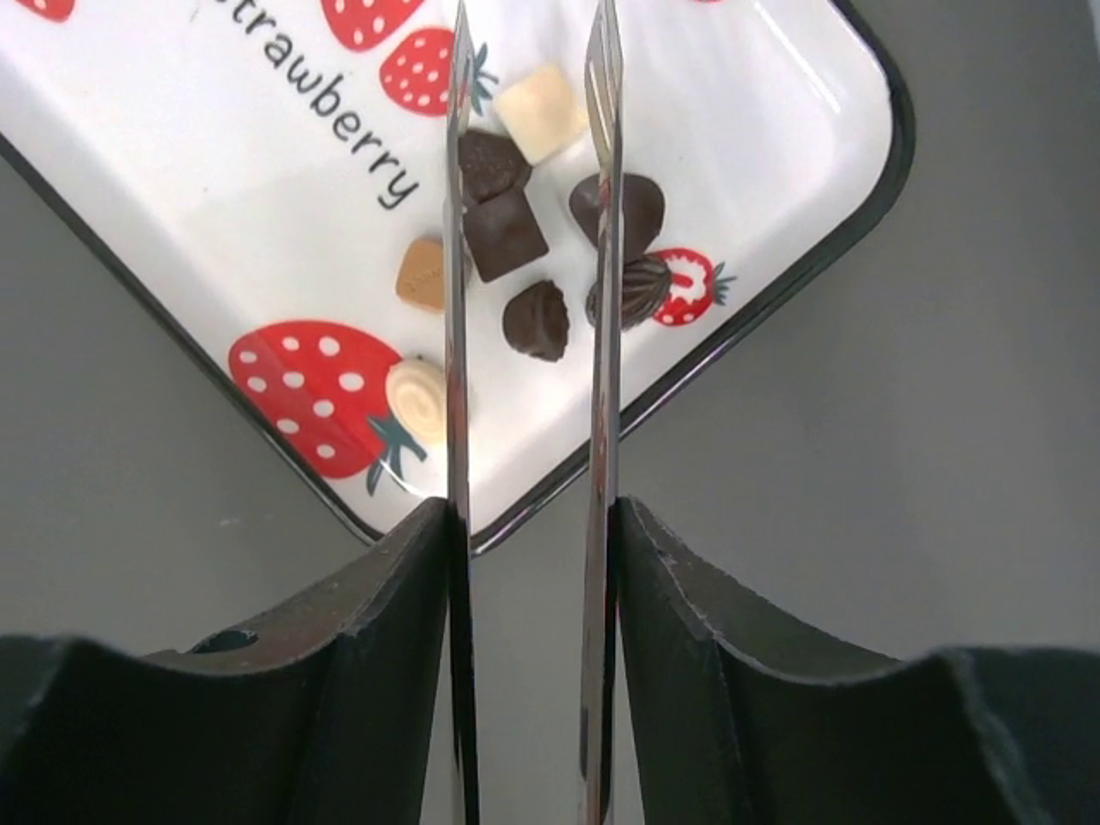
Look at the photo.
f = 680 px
Operator: For the white strawberry-print tray at [246, 146] to end up at the dark chocolate at [537, 317], does it shift right or left?
Robot: right
Operator: Against the white strawberry-print tray at [246, 146], is the dark chocolate at [537, 317] down or up in the picture?
Robot: down
Operator: Is the width of the dark chocolate at [537, 317] shorter than 5.7 centimeters?
Robot: yep
